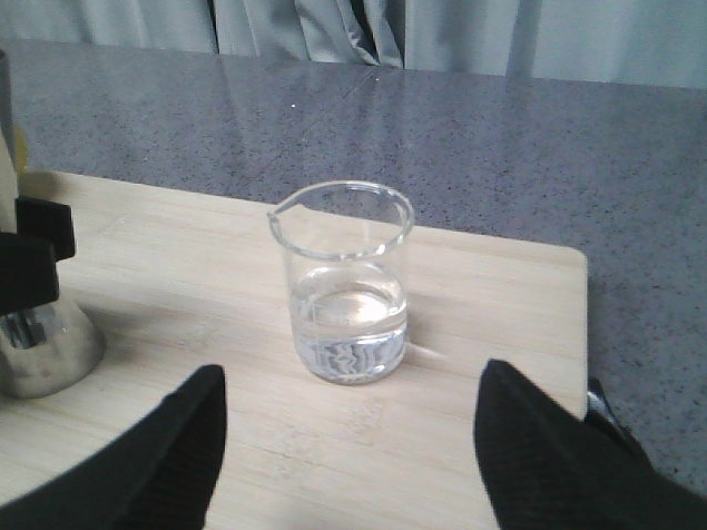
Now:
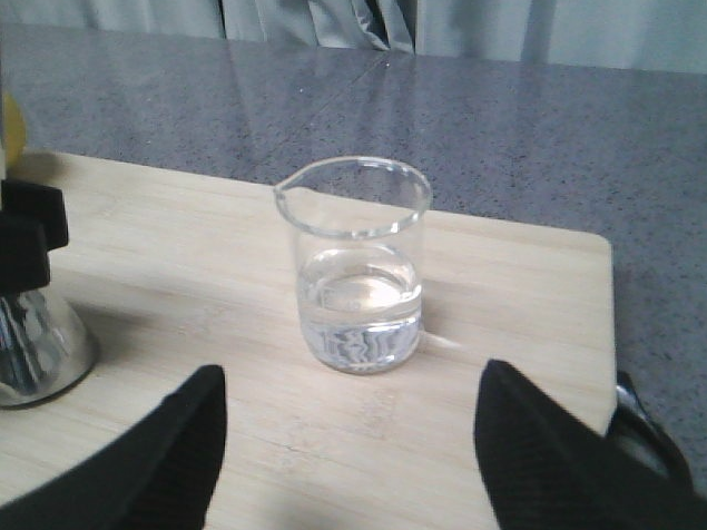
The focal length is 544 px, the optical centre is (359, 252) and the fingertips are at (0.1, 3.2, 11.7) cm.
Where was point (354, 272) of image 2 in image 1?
[344, 288]
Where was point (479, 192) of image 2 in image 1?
[464, 206]
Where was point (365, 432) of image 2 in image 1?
[355, 439]
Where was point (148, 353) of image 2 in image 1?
[149, 367]
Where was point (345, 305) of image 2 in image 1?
[335, 320]
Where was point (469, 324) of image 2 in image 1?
[452, 336]
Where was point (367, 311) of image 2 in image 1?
[356, 325]
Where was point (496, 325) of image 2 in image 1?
[477, 336]
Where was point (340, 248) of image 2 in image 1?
[330, 267]
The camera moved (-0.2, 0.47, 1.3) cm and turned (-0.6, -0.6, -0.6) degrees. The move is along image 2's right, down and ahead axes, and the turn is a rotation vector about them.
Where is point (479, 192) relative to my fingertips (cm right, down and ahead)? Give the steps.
Same point in image 1: (464, 206)
Lens distortion: small
With the camera's turn undone = (464, 206) rotated by (0.6, 0.6, 0.6) degrees = (471, 201)
Shift in y = 201 - 192 = 9 px, too small to triangulate
Estimated depth ≈ 32.6 cm
Right of the camera = (x - centre x) × depth / focal length = (479 - 359) × 32.6 / 544 = 7.2 cm
Down from the camera = (y - centre y) × depth / focal length = (192 - 252) × 32.6 / 544 = -3.6 cm
Offset = (right, down, depth) - fingertips = (7.2, -3.6, 32.6) - (0.1, 3.2, 11.7) = (7.1, -6.8, 20.9) cm
If I closed now, would that point be between the fingertips? no
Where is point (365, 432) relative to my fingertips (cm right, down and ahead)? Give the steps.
Same point in image 1: (355, 439)
Lens distortion: small
With the camera's turn undone = (355, 439) rotated by (0.6, 0.6, 0.6) degrees = (359, 433)
Shift in x = 359 - 365 = -6 px, too small to triangulate
Estimated depth ≈ 16.7 cm
Right of the camera = (x - centre x) × depth / focal length = (365 - 359) × 16.7 / 544 = 0.2 cm
Down from the camera = (y - centre y) × depth / focal length = (432 - 252) × 16.7 / 544 = 5.5 cm
Offset = (right, down, depth) - fingertips = (0.2, 5.5, 16.7) - (0.1, 3.2, 11.7) = (0.1, 2.3, 5.0) cm
If I closed now, would that point be between the fingertips? no
